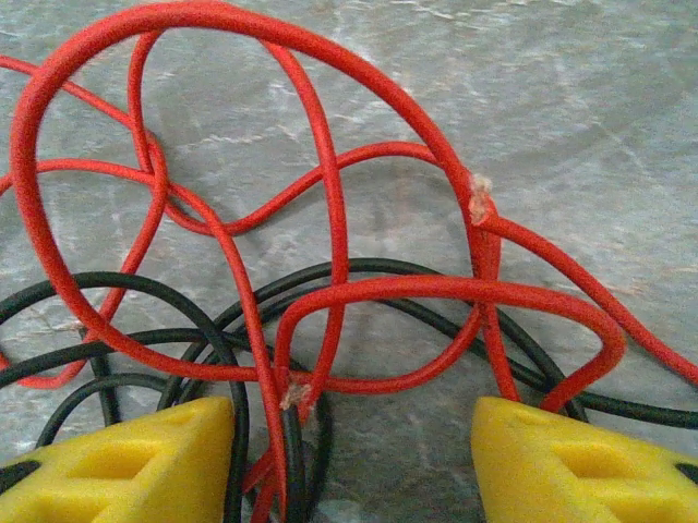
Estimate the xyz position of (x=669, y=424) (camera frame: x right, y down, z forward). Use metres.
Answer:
(0.064, 0.034, 0.086)

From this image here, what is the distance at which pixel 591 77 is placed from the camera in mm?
98

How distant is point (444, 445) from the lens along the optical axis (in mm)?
96

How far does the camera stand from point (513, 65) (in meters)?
0.10

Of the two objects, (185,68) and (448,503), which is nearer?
(448,503)

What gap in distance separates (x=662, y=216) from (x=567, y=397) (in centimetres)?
4.5

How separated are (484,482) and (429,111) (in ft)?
0.28

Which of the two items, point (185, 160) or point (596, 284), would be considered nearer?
point (596, 284)

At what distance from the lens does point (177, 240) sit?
11.7cm

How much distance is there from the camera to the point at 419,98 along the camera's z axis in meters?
0.11

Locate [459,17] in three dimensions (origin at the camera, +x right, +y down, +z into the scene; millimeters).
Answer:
(27, -61, 107)

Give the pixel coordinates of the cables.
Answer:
(327, 218)

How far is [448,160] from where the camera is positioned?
0.235 feet

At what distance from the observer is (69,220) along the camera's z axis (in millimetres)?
126

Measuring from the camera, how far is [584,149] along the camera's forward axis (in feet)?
0.32

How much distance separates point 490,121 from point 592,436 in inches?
2.78

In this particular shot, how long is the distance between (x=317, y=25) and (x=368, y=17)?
1.4cm
